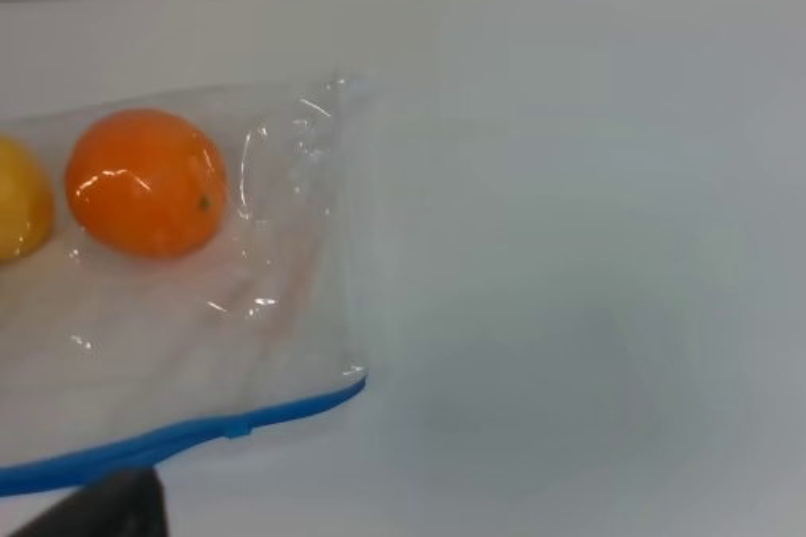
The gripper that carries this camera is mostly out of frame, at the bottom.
- Must the end effector translate rightward to align with the pear? Reply YES or NO.
= NO.
- Along the approach vector, what's the offset from the TCP to the pear? Use cm. Just the number.
= 36.6
